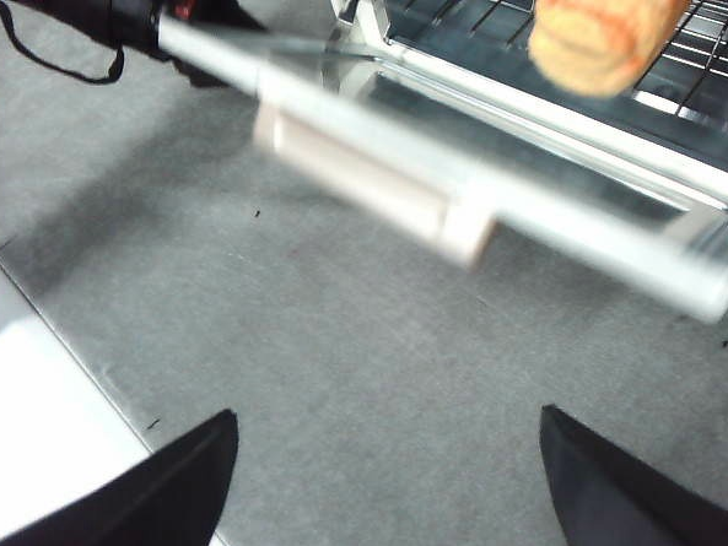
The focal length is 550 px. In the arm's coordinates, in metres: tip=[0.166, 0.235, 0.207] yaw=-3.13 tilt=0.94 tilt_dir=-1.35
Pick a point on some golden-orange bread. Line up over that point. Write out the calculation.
Golden-orange bread: at (592, 46)
Going straight down, the gripper lands at: (484, 539)
Error right in the image ≈ 0.077 m
Error up in the image ≈ 0.188 m
Image right, in the arm's axes = (cos(yaw), sin(yaw)) = (cos(-3.13), sin(-3.13)) = (-1.000, -0.012)
Image up, in the arm's axes = (-sin(yaw), cos(yaw)) = (0.012, -1.000)
Move = error right · image right + error up · image up = 0.077 · (-1.000, -0.012) + 0.188 · (0.012, -1.000) = (-0.075, -0.189) m
New position = tip + move = (0.166, 0.235) + (-0.075, -0.189) = (0.091, 0.046) m
Distance to move = √((-0.075)² + (-0.189)²) = 0.203 m
Lined up to begin with (within 0.02 m)? 0.203 ≥ 0.02, so no
